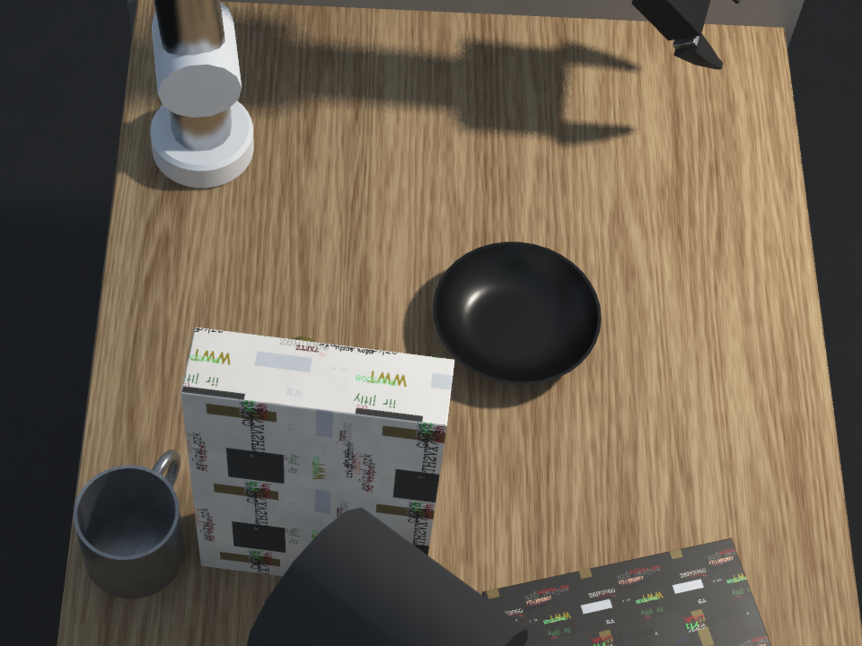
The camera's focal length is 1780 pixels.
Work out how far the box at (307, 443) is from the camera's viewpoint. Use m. 1.3
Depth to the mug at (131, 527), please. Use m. 1.5
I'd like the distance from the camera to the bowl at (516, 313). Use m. 1.6
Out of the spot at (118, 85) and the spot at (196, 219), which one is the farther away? spot at (118, 85)
